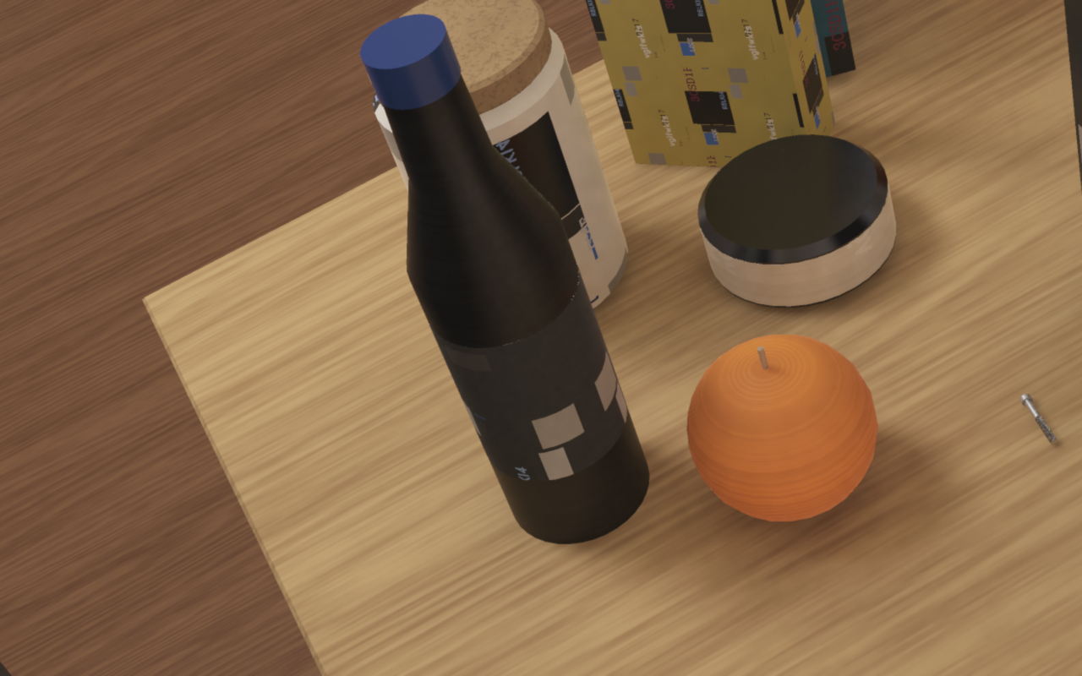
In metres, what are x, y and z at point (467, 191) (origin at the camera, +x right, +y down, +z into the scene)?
(-0.025, -0.051, 0.621)

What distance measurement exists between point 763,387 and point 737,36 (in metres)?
0.209

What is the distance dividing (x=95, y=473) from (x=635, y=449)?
1191 millimetres

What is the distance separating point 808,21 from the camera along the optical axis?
82.6 cm

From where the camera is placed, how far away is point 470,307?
2.096 ft

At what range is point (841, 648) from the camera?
65.7 cm

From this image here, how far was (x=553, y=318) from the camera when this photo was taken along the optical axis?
2.142 feet

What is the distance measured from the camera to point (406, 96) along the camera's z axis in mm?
594

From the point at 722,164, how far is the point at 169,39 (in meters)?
1.656

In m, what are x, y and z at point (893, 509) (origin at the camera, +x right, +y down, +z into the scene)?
(0.137, 0.067, 0.696)

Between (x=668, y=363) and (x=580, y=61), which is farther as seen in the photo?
(x=580, y=61)

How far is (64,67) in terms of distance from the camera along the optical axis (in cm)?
241.3

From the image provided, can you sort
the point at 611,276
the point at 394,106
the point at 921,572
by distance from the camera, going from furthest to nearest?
the point at 611,276 > the point at 921,572 > the point at 394,106

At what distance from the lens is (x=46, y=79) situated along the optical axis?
2.404 metres

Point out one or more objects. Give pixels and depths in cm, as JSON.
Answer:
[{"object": "bolt", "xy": [1038, 417], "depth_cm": 70.4}, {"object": "can", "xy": [797, 220], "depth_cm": 77.7}]

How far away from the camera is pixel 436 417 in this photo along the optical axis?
80.4 cm

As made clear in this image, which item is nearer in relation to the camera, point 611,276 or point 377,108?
point 377,108

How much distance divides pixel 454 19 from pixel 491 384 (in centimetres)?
18.6
